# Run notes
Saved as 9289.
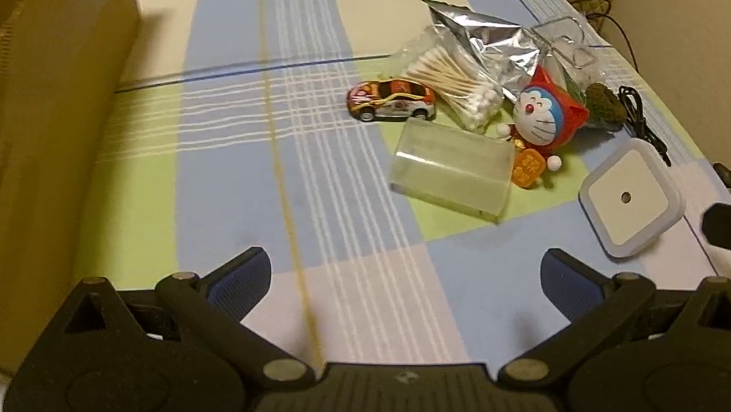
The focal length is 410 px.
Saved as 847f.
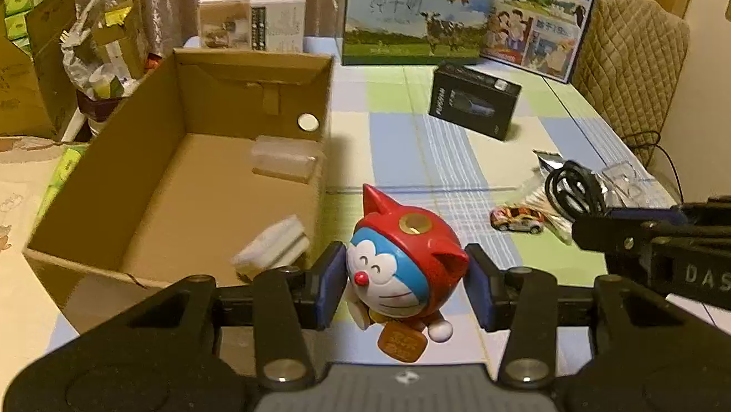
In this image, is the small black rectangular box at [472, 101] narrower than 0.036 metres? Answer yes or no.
No.
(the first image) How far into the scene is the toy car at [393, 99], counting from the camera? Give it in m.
~0.288 metres.
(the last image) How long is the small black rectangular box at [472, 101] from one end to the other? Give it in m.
~0.126 metres.
